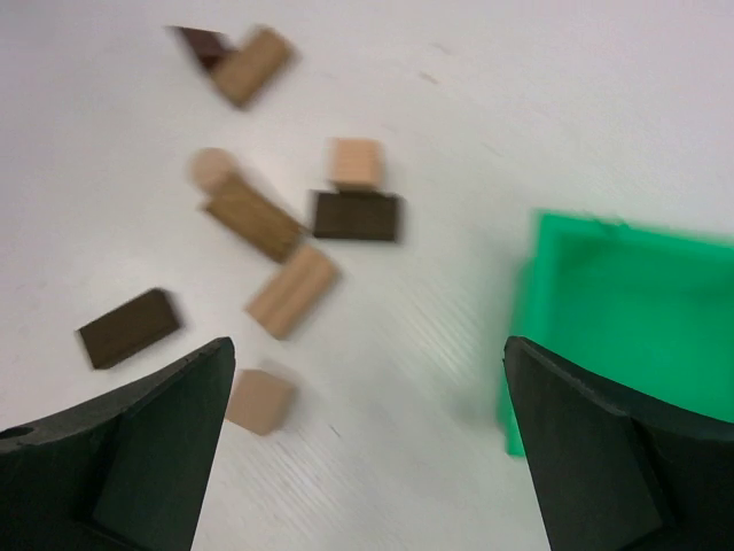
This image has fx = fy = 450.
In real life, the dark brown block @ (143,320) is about 60 mm long.
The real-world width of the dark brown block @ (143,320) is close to 32 mm.
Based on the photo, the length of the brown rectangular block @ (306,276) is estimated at 59 mm.
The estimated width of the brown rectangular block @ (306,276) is 29 mm.
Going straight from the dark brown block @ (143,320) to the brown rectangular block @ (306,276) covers 110 mm.
